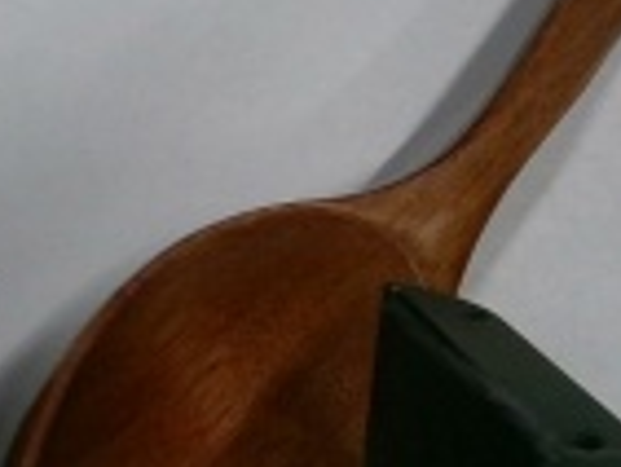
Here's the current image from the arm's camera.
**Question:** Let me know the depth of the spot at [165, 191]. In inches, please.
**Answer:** Maybe 5.0 in.

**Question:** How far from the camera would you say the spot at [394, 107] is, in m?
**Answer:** Around 0.142 m.

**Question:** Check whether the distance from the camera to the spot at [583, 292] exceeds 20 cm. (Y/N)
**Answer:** N

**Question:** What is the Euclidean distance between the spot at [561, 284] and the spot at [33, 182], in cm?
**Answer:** Just about 7.1 cm.

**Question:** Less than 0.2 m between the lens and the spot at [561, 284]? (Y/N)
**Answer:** Y

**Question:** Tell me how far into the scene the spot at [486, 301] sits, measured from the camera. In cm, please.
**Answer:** 12.3 cm, roughly.

